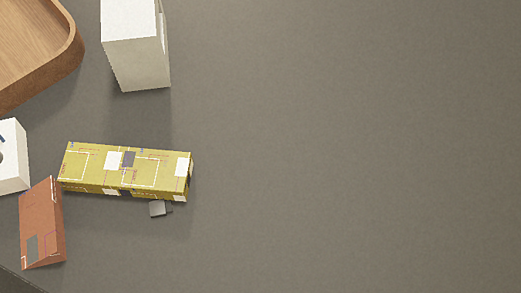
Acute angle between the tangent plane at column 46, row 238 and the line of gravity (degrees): 56
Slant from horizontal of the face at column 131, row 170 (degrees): 0
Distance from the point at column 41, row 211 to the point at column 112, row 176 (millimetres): 104
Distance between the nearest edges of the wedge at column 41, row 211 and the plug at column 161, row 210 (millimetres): 118
